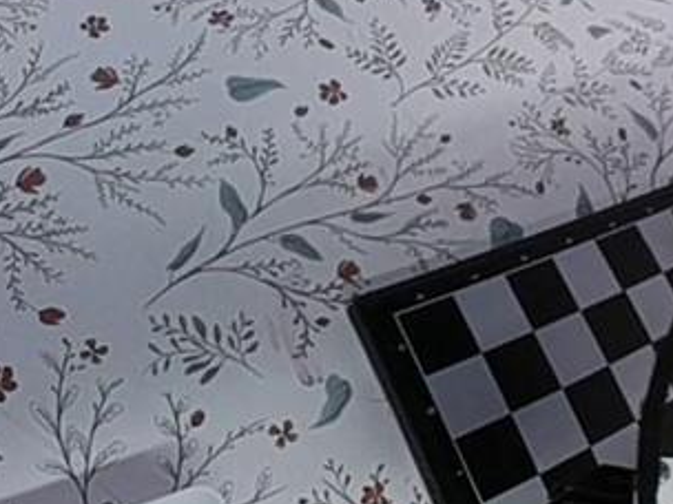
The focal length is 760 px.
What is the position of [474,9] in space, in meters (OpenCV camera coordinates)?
(0.093, -0.159, 0.476)

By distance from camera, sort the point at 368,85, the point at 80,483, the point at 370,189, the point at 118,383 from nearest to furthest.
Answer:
the point at 80,483, the point at 118,383, the point at 370,189, the point at 368,85

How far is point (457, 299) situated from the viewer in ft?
1.176

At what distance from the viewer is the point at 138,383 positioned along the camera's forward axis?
12.72 inches

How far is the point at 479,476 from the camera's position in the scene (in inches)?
12.67

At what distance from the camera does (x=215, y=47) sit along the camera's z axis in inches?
16.34

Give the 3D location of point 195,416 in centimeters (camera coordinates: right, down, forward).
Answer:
(-6.1, 7.3, 32.3)

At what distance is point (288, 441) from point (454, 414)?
7.5 centimetres

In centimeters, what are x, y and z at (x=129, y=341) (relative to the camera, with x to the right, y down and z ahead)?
(-9.3, 4.1, 33.1)

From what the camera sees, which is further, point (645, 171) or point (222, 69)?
point (645, 171)

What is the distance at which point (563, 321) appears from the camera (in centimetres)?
36.6

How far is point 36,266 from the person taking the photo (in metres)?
0.335

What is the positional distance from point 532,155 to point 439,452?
0.192m

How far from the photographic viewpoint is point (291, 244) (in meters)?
0.371

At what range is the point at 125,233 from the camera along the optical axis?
1.159ft

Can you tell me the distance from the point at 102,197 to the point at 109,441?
0.121 meters

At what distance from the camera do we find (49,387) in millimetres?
313

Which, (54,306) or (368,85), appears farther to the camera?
(368,85)

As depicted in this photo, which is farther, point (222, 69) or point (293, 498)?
point (222, 69)

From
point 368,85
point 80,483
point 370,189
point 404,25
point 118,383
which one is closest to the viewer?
point 80,483

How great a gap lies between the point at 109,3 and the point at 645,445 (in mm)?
367

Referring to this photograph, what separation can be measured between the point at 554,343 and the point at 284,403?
0.135 m

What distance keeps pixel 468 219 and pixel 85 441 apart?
224mm
